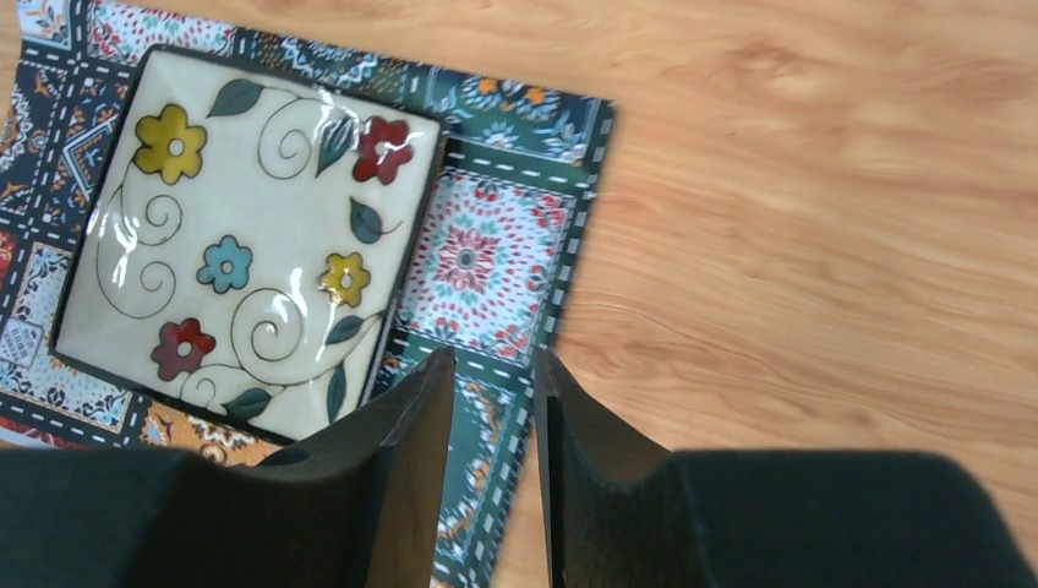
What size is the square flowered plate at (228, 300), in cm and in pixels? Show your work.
Actual size ~ 20.7 cm
Edges: (195, 410), (296, 81)
Apparent size = sqrt((296 - 195)**2 + (410 - 81)**2) = 344 px
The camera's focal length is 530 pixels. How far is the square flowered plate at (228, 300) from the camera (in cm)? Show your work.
Depth = focal length * actual size / apparent size = 530 * 20.7 / 344 = 31.9 cm
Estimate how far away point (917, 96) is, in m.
0.290
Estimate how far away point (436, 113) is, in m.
0.311
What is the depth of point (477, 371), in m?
0.309
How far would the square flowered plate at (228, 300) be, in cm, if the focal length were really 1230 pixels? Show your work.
Depth = focal length * actual size / apparent size = 1230 * 20.7 / 344 = 74.0 cm
